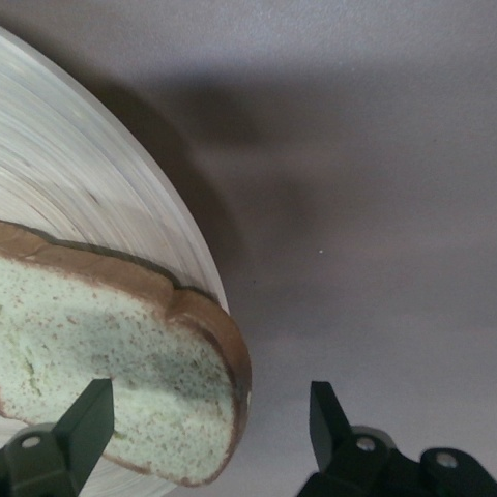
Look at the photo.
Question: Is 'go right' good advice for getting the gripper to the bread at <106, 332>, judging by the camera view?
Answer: No

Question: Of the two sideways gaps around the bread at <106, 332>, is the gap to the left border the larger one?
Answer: No

